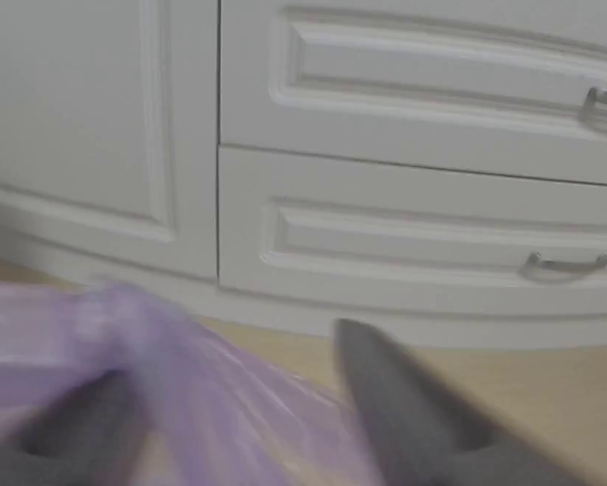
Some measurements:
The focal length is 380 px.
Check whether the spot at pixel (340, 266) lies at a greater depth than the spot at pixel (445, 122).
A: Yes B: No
A
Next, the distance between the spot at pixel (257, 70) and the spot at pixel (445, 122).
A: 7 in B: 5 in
A
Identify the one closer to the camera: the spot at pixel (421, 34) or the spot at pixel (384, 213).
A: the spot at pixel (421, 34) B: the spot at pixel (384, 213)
A
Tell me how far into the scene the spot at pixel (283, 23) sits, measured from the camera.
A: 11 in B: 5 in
A
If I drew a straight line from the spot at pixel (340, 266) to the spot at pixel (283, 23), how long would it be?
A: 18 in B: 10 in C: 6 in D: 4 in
B
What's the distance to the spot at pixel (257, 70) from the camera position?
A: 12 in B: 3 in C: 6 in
A
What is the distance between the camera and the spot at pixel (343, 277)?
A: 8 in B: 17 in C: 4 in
B
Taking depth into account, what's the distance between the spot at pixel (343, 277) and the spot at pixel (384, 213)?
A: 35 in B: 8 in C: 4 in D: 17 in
C
